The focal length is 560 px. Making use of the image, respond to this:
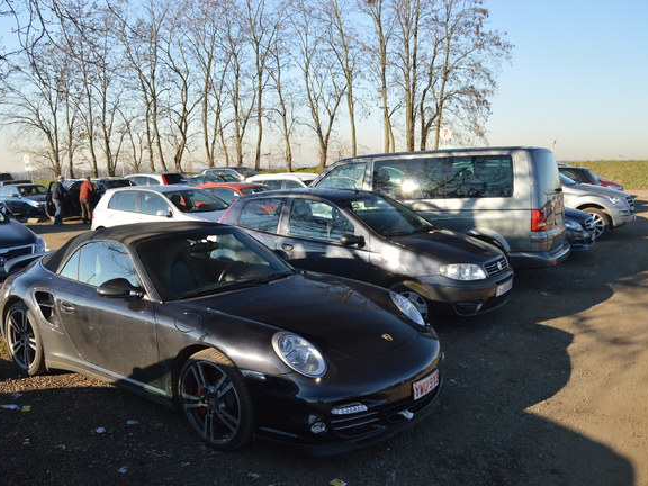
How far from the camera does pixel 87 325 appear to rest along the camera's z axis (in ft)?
14.3

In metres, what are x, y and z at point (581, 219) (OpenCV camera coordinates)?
(5.13, -0.46, 11.33)

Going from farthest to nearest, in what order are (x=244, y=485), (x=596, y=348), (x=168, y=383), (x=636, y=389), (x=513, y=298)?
(x=513, y=298), (x=596, y=348), (x=636, y=389), (x=168, y=383), (x=244, y=485)

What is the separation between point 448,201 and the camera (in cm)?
857

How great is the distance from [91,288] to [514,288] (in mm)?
6113

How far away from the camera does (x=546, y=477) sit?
3296mm

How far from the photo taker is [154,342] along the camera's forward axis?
3898mm

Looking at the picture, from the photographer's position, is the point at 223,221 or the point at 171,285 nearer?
the point at 171,285

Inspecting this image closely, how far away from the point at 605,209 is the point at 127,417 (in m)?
12.7

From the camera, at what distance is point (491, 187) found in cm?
824

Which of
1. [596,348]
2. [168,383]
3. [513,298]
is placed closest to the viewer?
[168,383]

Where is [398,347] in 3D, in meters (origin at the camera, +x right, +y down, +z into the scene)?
(0.50, 0.69, 3.74)

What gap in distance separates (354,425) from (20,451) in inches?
86.4

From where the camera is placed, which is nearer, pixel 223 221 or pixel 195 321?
pixel 195 321

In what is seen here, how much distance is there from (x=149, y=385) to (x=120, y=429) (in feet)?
1.18

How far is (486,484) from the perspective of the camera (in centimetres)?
322

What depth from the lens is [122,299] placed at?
13.7 ft

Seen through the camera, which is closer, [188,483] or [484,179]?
[188,483]

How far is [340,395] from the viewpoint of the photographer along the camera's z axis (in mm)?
3279

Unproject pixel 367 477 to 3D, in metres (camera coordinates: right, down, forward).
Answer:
(0.25, 1.37, 3.28)

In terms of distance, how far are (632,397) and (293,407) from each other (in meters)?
2.88

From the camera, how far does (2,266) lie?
23.6 ft

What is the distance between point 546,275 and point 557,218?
1388mm
